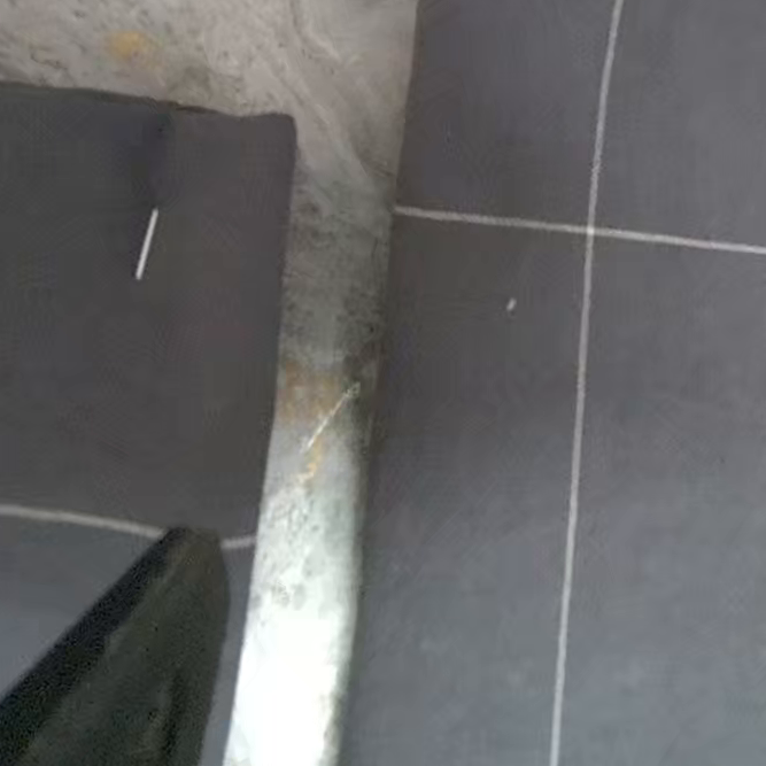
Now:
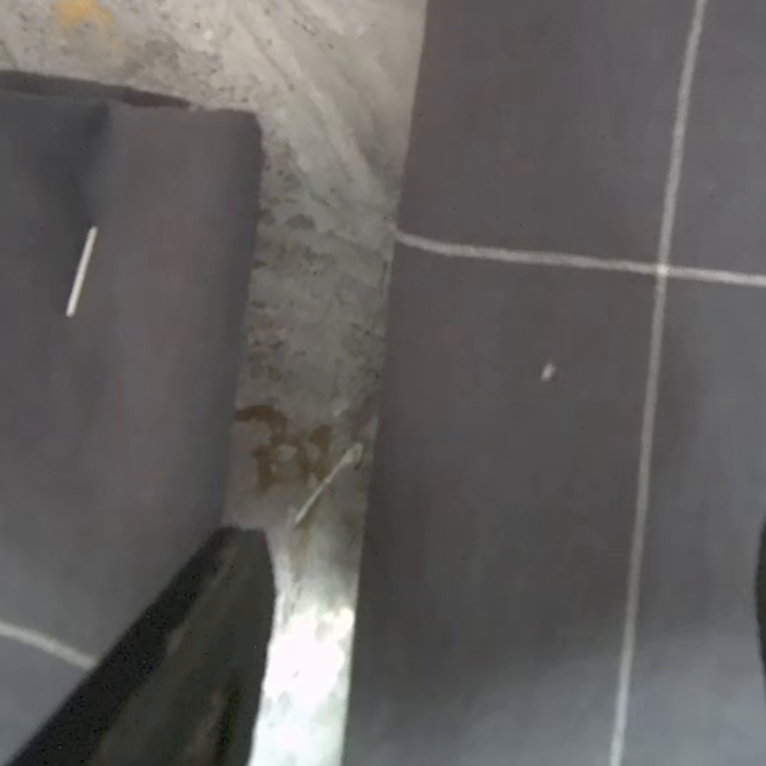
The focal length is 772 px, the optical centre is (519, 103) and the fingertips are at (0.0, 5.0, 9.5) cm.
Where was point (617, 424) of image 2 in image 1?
[561, 346]
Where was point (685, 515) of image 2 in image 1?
[611, 414]
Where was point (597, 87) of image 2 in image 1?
[536, 100]
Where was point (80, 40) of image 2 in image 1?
[130, 66]
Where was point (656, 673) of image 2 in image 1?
[593, 534]
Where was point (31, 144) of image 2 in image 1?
[114, 143]
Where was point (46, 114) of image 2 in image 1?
[127, 119]
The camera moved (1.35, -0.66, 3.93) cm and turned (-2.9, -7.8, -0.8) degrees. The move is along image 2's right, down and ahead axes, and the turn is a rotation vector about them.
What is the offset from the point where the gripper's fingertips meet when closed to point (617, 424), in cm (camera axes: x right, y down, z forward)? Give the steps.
In image 1: (561, 346)
Lens distortion: small
With the camera's turn undone = (561, 346) rotated by (2.9, 7.8, 0.8) degrees = (663, 309)
Disparity in y = 309 - 424 = -115 px
Pixels from centre = 309 - 103 = 206 px
Depth = (focal length · move down - pixels from centre · move ahead) / disparity = (772 · (-0.66) - 206 · 3.93) / (-115) = (-509.52 - 809.58) / (-115) = -1319.1 / (-115) = 11.5 cm
Right of the camera ≈ 1.5 cm
Down from the camera ≈ 4.5 cm
Offset = (right, down, depth) - fingertips = (1.5, 4.5, 11.5) - (0.0, 5.0, 9.5) = (1.5, -0.5, 2.0) cm
Would the fingertips close on that exact spot? no
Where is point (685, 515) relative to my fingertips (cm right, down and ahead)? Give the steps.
In image 1: (611, 414)
Lens distortion: small
With the camera's turn undone = (611, 414) rotated by (2.9, 7.8, 0.8) degrees = (713, 379)
Disparity in y = 379 - 515 = -136 px
Pixels from centre = 379 - 103 = 276 px
Depth = (focal length · move down - pixels from centre · move ahead) / disparity = (772 · (-0.66) - 276 · 3.93) / (-136) = (-509.52 - 1084.68) / (-136) = -1594.2 / (-136) = 11.7 cm
Right of the camera ≈ 2.5 cm
Down from the camera ≈ 5.8 cm
Offset = (right, down, depth) - fingertips = (2.5, 5.8, 11.7) - (0.0, 5.0, 9.5) = (2.5, 0.8, 2.2) cm
Would the fingertips close on that exact spot? no
